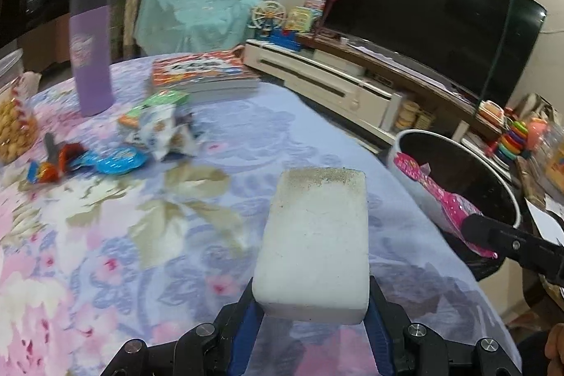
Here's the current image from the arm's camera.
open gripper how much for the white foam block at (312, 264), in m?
About 0.045 m.
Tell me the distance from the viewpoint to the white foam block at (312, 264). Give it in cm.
About 9.9 cm.
